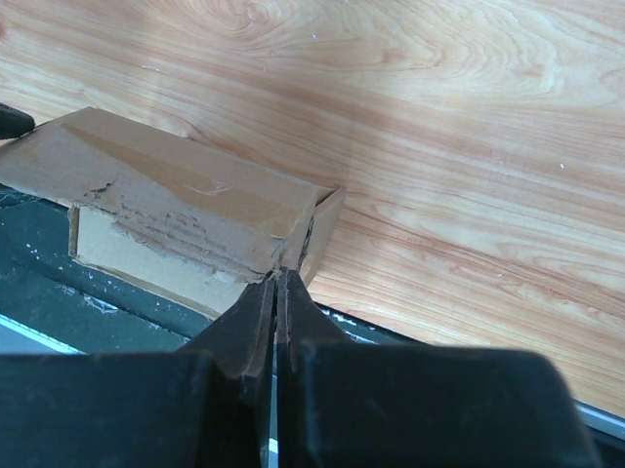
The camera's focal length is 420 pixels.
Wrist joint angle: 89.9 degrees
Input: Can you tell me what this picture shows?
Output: My black gripper is at the edge of a worn cardboard box, which sits partly on a wood-grain surface and partly over a dark, dusty strip.
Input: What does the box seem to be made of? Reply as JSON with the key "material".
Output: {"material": "cardboard"}
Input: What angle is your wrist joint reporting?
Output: My wrist joint is reporting 89.9 degrees.
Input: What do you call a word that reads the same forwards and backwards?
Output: A palindrome
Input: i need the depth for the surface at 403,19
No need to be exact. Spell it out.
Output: twenty-three centimetres
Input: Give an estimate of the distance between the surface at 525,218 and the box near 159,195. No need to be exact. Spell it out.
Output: twenty centimetres
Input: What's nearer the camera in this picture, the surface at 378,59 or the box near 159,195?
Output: the box near 159,195
